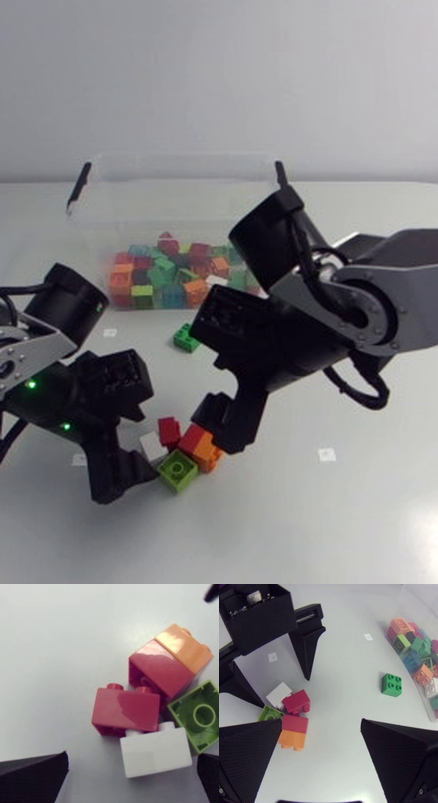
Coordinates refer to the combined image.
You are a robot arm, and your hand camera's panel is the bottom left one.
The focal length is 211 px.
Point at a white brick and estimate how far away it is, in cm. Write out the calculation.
Position in the image: (155, 749)
Opposite edges: (122, 756), (188, 742)
Apparent span = √((188 − 122)² + (756 − 742)²) = 67 px
Real span ≈ 3.2 cm
Depth = focal length × real span / apparent span = 211 × 3.2 / 67 = 10.1 cm
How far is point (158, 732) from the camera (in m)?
0.099
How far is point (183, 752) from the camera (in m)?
0.095
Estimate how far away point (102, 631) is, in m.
0.154
